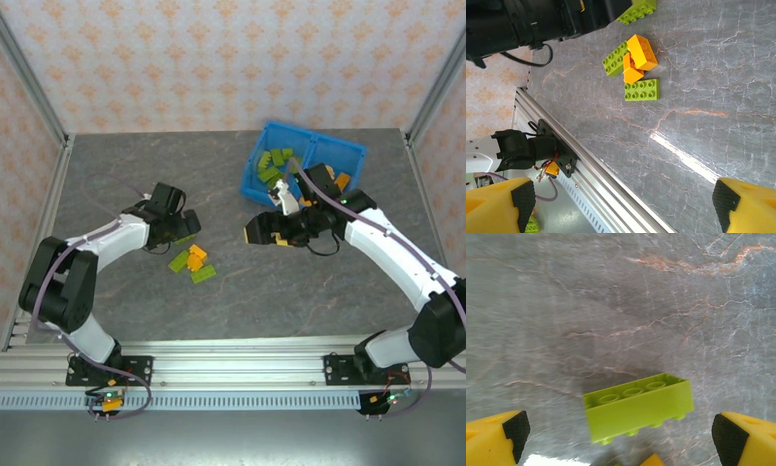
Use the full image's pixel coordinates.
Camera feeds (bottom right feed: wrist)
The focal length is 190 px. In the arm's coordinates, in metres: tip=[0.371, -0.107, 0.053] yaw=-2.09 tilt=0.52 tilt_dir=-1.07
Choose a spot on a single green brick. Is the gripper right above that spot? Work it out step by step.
Single green brick: pixel (638, 405)
Going straight down, the gripper lands at: (615, 413)
Offset right in the picture ~ 0.013 m
Offset up in the picture ~ 0.004 m
Picture right, in the arm's axes = (cos(yaw), sin(yaw)) = (cos(-2.09), sin(-2.09)) = (-0.496, -0.868)
Picture up, in the arm's axes = (-sin(yaw), cos(yaw)) = (0.868, -0.496)
Move = offset right * picture right + offset up * picture up = 0.013 * (-0.496, -0.868) + 0.004 * (0.868, -0.496) = (-0.003, -0.013) m
Goal = tip + move = (0.371, -0.107) + (-0.003, -0.013) = (0.368, -0.120) m
Distance to move = sqrt((-0.003)**2 + (-0.013)**2) = 0.013 m
Lined up (within 0.02 m)? 0.013 < 0.02, so yes
